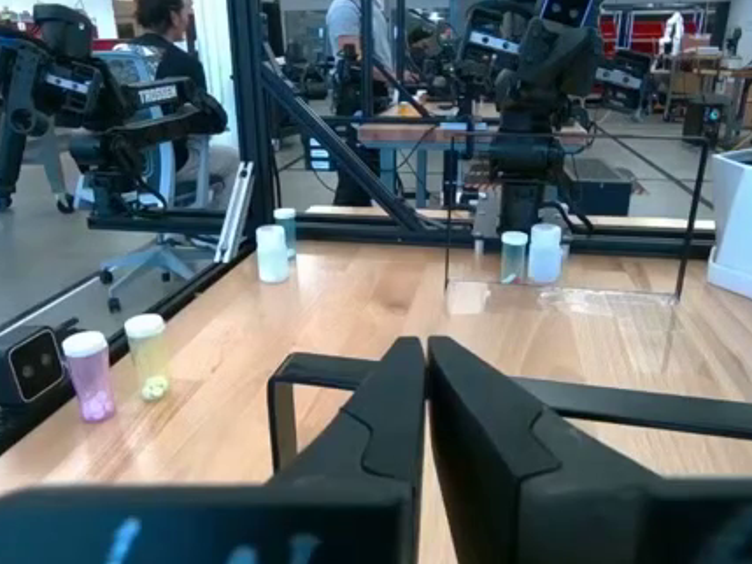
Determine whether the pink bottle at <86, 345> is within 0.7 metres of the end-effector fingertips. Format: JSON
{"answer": true}
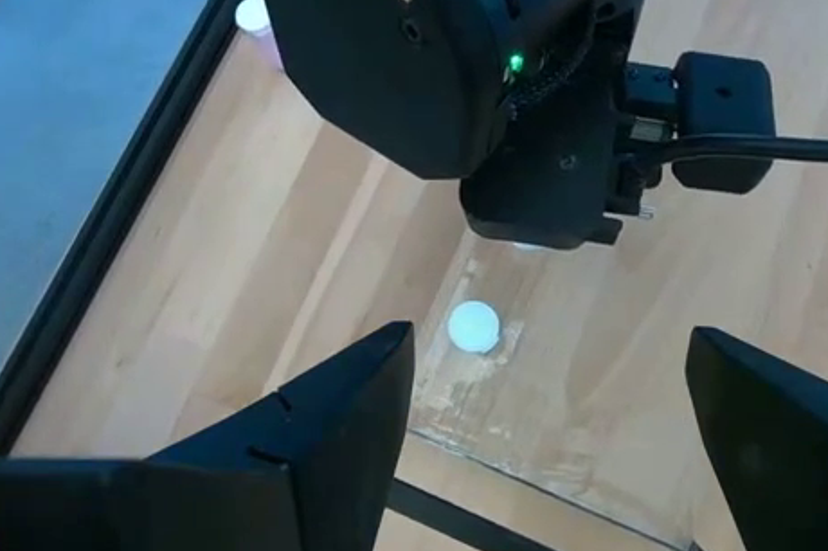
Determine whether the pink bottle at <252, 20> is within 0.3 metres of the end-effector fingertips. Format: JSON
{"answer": false}
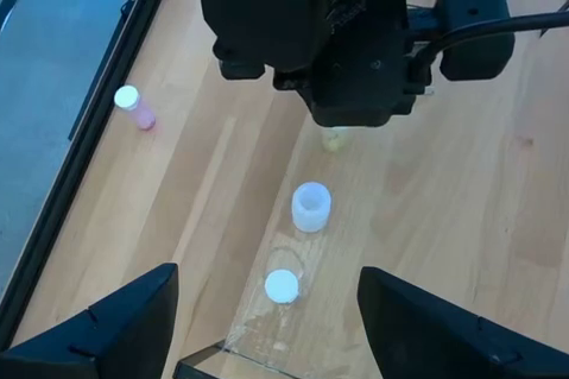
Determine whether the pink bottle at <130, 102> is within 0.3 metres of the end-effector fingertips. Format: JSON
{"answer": false}
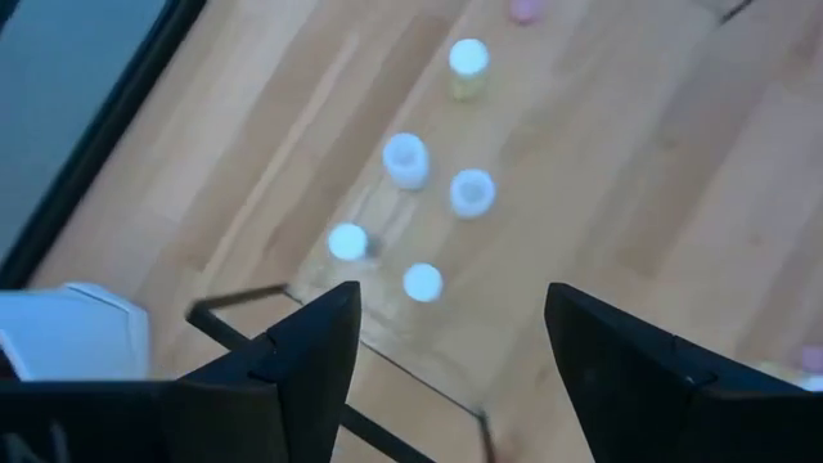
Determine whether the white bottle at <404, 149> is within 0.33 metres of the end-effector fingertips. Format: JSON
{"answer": true}
